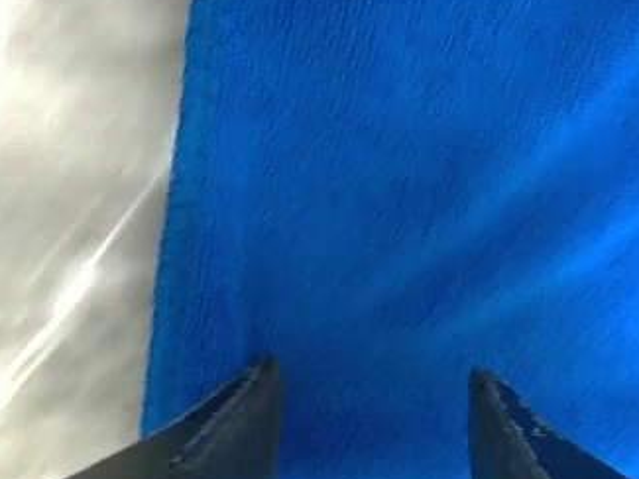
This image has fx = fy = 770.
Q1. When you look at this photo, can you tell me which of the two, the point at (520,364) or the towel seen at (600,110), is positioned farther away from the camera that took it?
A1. The point at (520,364)

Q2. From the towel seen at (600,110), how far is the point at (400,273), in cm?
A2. 4.8 cm

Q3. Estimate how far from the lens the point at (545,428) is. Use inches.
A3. 4.1 in

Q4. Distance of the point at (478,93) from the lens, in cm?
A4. 13.4 cm

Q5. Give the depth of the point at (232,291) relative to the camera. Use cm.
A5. 14.2 cm

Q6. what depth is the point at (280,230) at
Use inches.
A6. 5.5 in

